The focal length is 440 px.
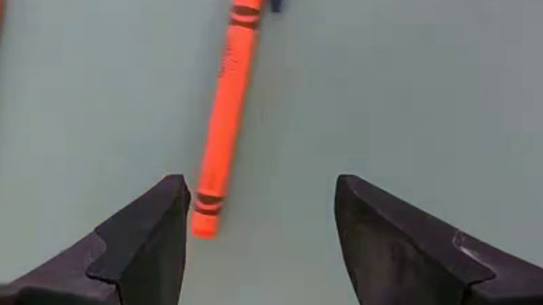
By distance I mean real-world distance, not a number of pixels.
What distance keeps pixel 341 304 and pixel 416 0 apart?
0.096 m

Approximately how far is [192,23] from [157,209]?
0.074m

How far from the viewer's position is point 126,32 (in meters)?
0.138

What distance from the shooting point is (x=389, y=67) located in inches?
5.38

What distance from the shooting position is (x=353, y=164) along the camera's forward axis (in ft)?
0.459

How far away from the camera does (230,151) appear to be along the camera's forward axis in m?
0.138

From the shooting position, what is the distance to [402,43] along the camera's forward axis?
13.6 centimetres

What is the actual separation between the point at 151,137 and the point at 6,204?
0.058 metres

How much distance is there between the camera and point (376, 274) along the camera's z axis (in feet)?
0.289

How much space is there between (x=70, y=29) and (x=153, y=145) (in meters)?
0.048

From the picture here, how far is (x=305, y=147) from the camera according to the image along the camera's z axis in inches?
5.51

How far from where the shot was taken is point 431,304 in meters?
0.071

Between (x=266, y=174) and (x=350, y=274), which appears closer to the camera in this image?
(x=350, y=274)

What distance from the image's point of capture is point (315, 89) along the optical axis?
0.138 m

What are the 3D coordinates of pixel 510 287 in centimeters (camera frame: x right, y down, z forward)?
(3.0, 1.7, 6.2)

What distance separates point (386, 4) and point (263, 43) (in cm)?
3.8

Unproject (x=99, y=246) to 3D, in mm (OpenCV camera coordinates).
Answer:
(-27, 15, 68)

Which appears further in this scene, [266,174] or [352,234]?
[266,174]

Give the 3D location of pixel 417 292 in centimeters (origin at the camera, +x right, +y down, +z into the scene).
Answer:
(2.3, 2.2, 7.5)

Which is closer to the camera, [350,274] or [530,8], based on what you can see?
[350,274]

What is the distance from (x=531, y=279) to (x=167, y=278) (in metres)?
0.059
